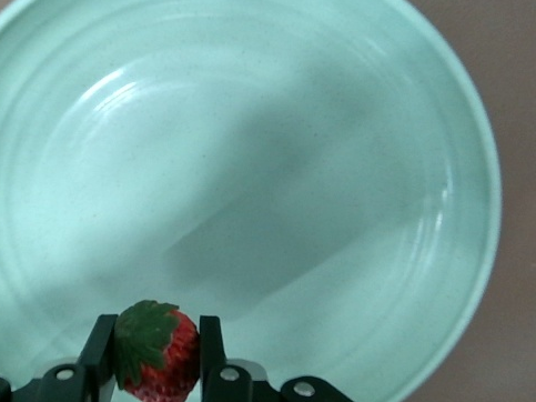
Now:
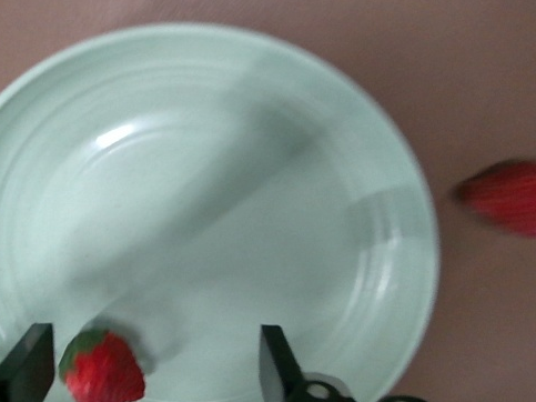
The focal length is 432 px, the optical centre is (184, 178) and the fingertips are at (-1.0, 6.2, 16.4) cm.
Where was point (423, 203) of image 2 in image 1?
[494, 187]
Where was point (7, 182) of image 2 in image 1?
[5, 129]
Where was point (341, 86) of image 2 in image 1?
[414, 26]
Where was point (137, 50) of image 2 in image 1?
out of view
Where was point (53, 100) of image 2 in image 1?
[62, 28]
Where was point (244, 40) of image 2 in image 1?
out of view
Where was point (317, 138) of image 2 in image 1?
[383, 97]
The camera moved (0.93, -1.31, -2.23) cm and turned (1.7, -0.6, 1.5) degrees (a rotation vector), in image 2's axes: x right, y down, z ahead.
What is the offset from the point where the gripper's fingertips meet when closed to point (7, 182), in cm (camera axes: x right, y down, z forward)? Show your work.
Match in image 1: (5, 129)
Lens distortion: small
Corrected for the turn = (5, 129) rotated by (-1.7, 0.6, -1.5) degrees = (10, 147)
Disparity in y = 147 - 182 = -35 px
Pixels from centre = 147 - 178 = -31 px
Depth = (focal length * move down - pixels from centre * move ahead) / disparity = (432 * (-1.31) - (-31) * (-2.23)) / (-35) = (-565.92 - 69.13) / (-35) = -635.05 / (-35) = 18.1 cm
Right of the camera = (x - centre x) * depth / focal length = (7 - 184) * 18.1 / 432 = -7.4 cm
Down from the camera = (y - centre y) * depth / focal length = (182 - 178) * 18.1 / 432 = 0.2 cm
From the fingertips = (right, down, depth) - fingertips = (-7.4, 0.2, 18.1) - (-1.0, 6.2, 16.4) = (-6.4, -6.0, 1.7) cm
If I closed now, would that point be between the fingertips? no
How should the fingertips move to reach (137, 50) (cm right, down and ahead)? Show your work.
Match in image 1: out of view, so can't triangulate
Estimated depth ~ 15.1 cm
Right of the camera = (x - centre x) * depth / focal length = (137 - 184) * 15.1 / 432 = -1.6 cm
Down from the camera = (y - centre y) * depth / focal length = (50 - 178) * 15.1 / 432 = -4.5 cm
From the fingertips = (right, down, depth) - fingertips = (-1.6, -4.5, 15.1) - (-1.0, 6.2, 16.4) = (-0.6, -10.7, -1.3) cm
If I closed now, would that point be between the fingertips? no
